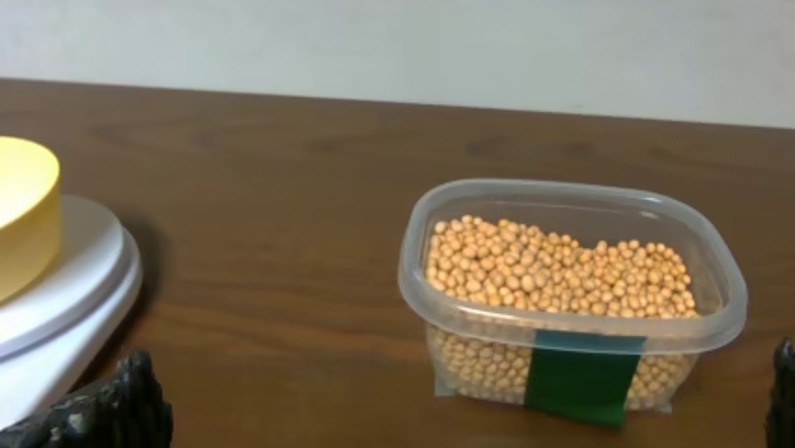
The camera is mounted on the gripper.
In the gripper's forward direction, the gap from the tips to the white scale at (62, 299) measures 0.176 m.
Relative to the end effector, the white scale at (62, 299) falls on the left.
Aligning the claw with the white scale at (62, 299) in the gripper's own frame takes 0.196 m left and 0.098 m down.
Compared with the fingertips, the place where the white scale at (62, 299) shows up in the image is higher.
